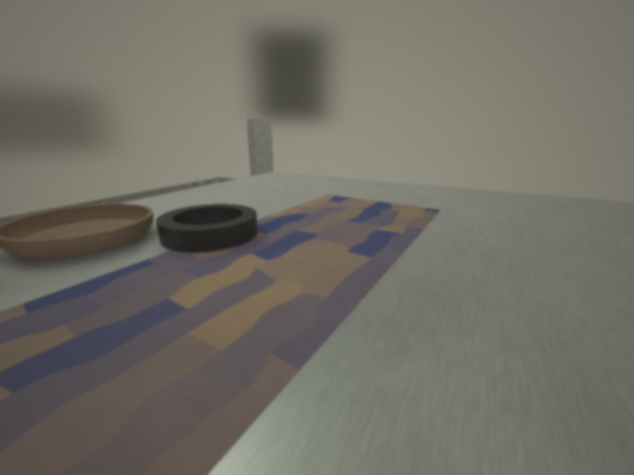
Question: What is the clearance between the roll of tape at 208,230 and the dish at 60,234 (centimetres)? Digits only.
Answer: 1.3

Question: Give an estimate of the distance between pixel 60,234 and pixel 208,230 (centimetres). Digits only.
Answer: 18.7

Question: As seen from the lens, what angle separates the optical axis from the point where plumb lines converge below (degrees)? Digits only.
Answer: 70

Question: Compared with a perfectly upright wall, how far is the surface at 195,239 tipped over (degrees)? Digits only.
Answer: 0

